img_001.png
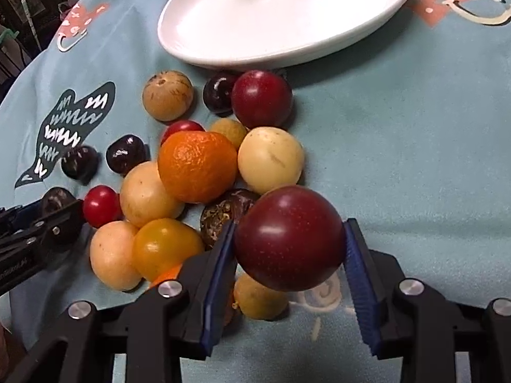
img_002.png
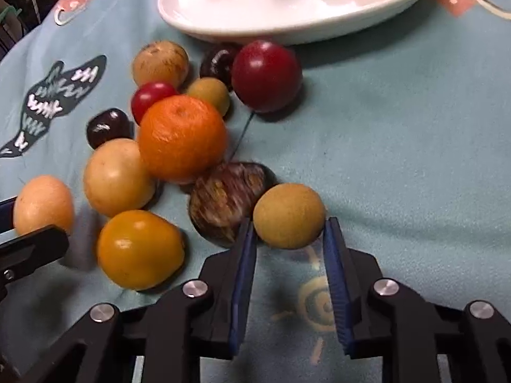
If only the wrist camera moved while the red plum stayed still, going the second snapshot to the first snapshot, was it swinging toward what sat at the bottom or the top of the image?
the top
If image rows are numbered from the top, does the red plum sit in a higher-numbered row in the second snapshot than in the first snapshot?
no
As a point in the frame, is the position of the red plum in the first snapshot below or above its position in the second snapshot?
below
